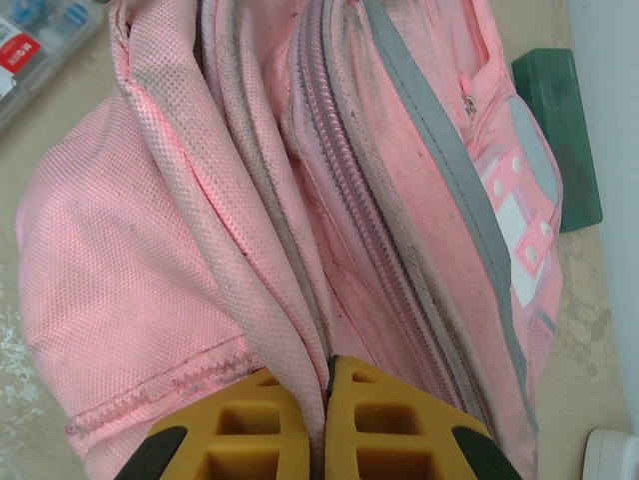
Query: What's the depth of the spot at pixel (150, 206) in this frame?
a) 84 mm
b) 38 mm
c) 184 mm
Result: a
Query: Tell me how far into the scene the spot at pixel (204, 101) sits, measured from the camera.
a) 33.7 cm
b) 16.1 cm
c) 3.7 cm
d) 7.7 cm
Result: d
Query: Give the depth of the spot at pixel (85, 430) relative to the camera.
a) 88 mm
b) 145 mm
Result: a
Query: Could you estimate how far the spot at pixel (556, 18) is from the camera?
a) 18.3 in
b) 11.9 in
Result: a
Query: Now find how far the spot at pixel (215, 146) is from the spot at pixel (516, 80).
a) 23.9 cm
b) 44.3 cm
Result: b
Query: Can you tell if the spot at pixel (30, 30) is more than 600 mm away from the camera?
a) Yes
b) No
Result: b
